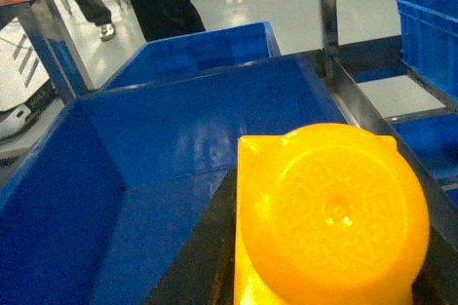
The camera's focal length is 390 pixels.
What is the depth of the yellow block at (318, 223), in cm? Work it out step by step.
Real size: about 3.1 cm
Edges: (237, 223), (428, 223)
Size in the image = 428 - 237 = 191 px
Distance from the camera = focal length * real size / size in the image = 390 * 3.1 / 191 = 6.3 cm
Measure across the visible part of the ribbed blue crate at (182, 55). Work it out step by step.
Real size: about 32.6 cm
Edges: (123, 67), (274, 38)
Size in the image = sqrt((274 - 123)^2 + (67 - 38)^2) = 154 px
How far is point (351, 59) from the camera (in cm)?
100.5
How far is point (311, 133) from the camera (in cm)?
7.1
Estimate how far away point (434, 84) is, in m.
0.829
